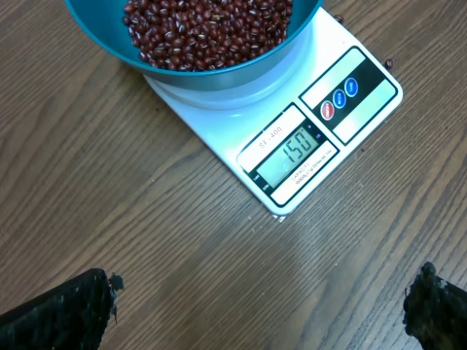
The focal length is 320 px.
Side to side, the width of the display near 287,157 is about 2 cm.
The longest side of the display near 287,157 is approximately 5 cm.
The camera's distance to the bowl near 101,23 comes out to 20 cm.
